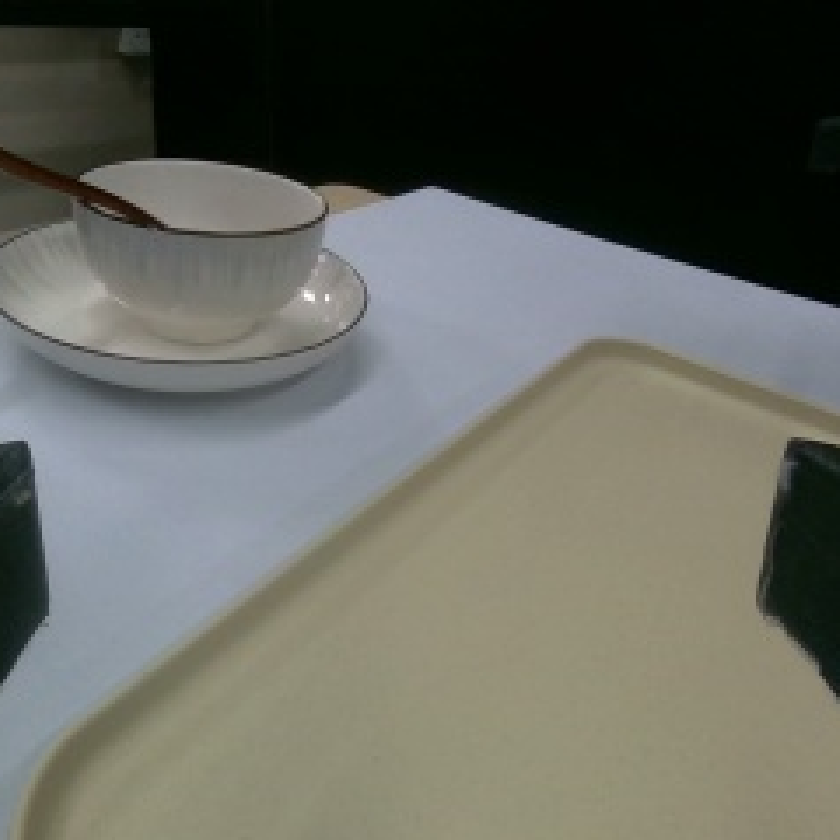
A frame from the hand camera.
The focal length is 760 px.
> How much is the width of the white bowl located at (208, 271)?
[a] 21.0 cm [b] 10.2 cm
b
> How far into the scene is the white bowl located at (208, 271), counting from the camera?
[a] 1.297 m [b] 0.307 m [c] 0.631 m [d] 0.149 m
b
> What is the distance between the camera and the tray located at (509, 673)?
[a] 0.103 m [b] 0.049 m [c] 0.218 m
c
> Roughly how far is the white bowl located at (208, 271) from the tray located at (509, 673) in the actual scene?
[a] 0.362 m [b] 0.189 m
b
